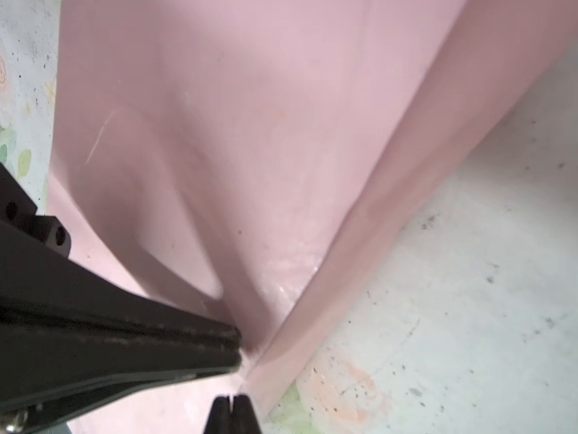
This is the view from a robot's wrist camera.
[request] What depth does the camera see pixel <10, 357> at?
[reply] 65 millimeters.
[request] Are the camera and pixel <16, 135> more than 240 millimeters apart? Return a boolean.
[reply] True
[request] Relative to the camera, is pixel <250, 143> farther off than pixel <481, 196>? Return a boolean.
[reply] False
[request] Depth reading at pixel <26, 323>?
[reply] 73 millimeters.
